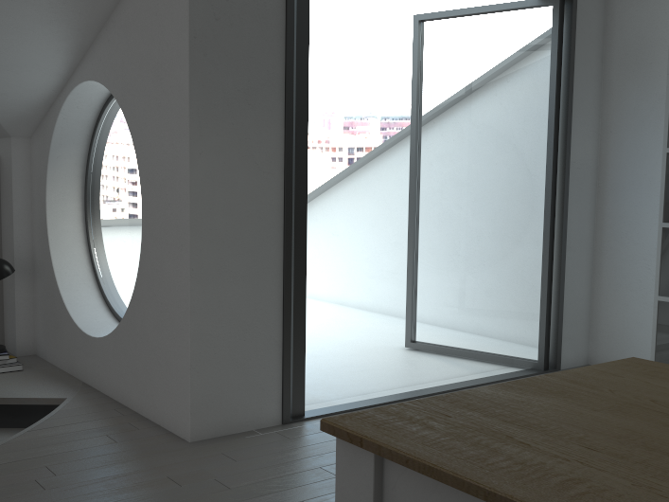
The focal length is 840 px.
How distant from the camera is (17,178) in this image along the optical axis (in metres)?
5.49

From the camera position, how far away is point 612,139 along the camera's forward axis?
5524 millimetres

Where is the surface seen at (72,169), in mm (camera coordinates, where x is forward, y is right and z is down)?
(5402, -1710, -534)

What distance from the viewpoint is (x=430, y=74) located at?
3689cm

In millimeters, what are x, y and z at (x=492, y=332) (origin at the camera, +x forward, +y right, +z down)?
(26303, 4896, 2545)

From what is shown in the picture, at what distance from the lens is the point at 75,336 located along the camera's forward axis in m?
5.04

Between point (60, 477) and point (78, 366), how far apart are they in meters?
1.69

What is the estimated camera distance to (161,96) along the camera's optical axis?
3.96 meters

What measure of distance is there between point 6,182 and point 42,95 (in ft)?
2.87

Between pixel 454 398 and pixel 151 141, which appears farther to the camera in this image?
pixel 151 141

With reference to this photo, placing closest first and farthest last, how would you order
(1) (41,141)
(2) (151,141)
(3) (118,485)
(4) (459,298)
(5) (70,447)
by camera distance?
(3) (118,485)
(5) (70,447)
(2) (151,141)
(1) (41,141)
(4) (459,298)

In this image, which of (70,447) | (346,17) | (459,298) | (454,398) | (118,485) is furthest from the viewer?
(459,298)

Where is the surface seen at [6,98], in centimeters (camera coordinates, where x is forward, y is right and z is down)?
(494, -196, -92)

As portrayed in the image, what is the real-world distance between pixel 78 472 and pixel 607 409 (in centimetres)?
248

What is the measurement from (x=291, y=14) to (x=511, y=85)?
23.2 metres

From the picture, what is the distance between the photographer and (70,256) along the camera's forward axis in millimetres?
5399

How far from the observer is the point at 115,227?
19.9 metres

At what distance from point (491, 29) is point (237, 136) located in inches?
1366

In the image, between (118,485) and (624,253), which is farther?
(624,253)

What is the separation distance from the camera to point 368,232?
771cm

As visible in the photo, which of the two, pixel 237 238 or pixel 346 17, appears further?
pixel 346 17

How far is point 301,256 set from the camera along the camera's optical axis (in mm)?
4235

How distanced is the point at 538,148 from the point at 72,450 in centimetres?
2394
